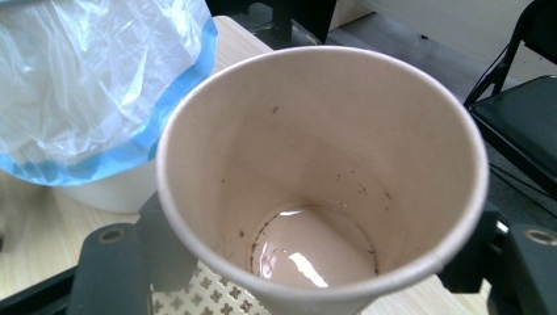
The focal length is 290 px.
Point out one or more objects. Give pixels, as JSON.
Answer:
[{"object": "brown paper cup", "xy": [322, 177]}]

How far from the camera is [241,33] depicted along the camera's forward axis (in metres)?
0.583

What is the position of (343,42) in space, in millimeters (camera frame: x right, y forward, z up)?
(414, 1775, 722)

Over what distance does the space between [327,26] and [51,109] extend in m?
1.414

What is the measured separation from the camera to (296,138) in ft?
0.422

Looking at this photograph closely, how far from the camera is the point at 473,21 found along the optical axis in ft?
3.986

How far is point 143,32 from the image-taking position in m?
0.194

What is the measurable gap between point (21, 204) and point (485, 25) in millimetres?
1574

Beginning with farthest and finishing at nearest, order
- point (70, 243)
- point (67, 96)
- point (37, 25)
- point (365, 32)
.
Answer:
point (365, 32) → point (70, 243) → point (67, 96) → point (37, 25)

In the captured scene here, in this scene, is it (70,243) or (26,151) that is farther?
(70,243)

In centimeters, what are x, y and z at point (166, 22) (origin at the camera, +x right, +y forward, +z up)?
(-8.0, 20.4, 9.7)

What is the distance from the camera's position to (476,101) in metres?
0.835

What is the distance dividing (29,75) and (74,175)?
8.5 centimetres

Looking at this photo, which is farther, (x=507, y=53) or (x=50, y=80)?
(x=507, y=53)

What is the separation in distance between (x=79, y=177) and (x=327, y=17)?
1399 millimetres

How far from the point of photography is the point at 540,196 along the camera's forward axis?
1.155 metres

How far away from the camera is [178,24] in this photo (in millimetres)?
211

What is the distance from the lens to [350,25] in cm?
190.3
